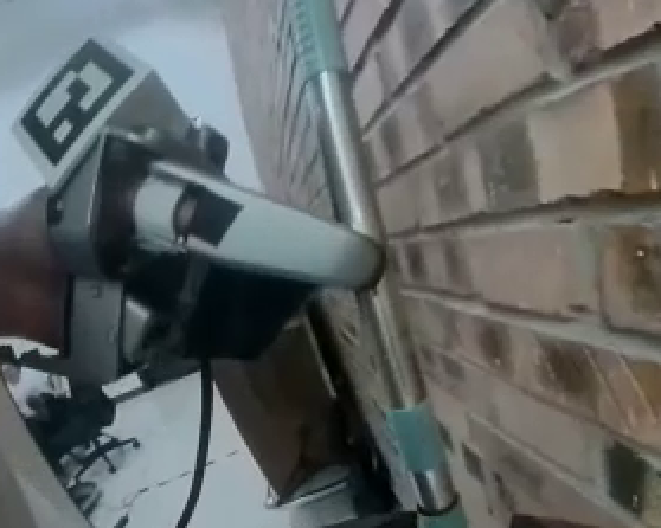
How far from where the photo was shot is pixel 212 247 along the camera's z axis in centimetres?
14.8

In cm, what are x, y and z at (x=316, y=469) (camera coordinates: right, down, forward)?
(-10.5, 84.2, 137.7)

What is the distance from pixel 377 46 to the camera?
313 millimetres

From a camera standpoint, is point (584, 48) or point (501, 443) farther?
point (501, 443)

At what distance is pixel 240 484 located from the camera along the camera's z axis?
75.48 inches

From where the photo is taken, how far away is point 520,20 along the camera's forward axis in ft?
0.476

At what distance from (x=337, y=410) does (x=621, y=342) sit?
4.830 feet

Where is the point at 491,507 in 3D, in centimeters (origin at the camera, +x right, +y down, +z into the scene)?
(17.8, 29.6, 33.5)

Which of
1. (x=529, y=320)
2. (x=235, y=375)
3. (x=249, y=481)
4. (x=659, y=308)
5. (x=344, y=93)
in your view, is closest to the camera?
(x=659, y=308)

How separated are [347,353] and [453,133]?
0.995 meters

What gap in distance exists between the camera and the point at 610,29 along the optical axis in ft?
0.326

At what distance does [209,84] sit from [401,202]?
5.101m

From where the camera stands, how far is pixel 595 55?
0.359ft

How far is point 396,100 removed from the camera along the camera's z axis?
0.303 m

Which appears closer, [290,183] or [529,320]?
[529,320]

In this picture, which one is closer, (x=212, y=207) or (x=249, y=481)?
(x=212, y=207)

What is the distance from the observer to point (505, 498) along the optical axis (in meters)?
0.287

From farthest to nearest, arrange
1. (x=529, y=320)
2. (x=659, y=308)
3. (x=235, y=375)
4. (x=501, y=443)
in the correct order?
(x=235, y=375)
(x=501, y=443)
(x=529, y=320)
(x=659, y=308)

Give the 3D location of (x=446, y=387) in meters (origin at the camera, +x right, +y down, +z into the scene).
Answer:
(0.126, 0.138, 0.371)

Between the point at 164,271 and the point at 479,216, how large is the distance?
184 millimetres

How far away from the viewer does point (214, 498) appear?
186.7 centimetres

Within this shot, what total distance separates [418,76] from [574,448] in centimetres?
28.6

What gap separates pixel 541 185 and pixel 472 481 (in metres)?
0.392
